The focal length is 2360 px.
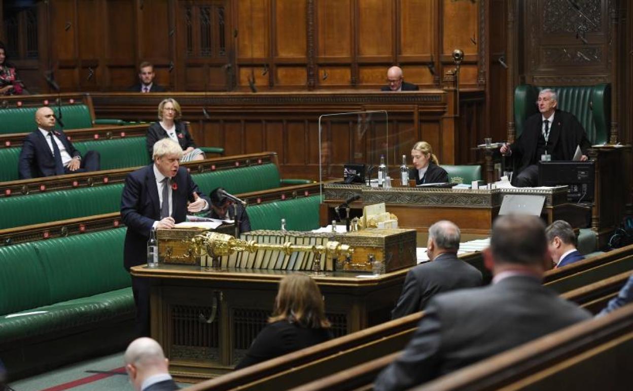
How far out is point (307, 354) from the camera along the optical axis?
8.85 m

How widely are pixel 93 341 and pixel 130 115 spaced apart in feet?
41.3

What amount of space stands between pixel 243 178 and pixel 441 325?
52.6 ft

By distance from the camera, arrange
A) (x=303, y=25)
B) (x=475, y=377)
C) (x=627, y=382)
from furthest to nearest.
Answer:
1. (x=303, y=25)
2. (x=627, y=382)
3. (x=475, y=377)

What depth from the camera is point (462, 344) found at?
229 inches

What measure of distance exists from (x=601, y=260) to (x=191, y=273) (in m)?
2.67

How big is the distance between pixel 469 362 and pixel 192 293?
8020mm

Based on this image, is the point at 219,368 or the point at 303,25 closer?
the point at 219,368

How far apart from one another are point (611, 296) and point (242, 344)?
15.1 ft

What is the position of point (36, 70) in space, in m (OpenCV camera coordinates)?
(-3.68, -1.64, 30.95)

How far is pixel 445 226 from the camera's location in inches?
448

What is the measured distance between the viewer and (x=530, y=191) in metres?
18.4

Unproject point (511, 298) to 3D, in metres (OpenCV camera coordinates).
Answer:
(0.48, 0.26, 5.85)

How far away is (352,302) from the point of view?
12789 millimetres

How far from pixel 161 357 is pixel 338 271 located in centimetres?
476

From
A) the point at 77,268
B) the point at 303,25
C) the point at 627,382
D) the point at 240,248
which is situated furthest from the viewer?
the point at 303,25

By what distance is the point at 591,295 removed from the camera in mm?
9069

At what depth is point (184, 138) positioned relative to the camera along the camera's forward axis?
2340 centimetres

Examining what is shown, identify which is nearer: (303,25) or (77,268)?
(77,268)

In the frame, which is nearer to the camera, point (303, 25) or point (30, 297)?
point (30, 297)

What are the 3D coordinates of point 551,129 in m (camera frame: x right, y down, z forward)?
(2.32, -0.65, 23.32)

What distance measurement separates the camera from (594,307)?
912 cm

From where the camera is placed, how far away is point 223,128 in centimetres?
2768
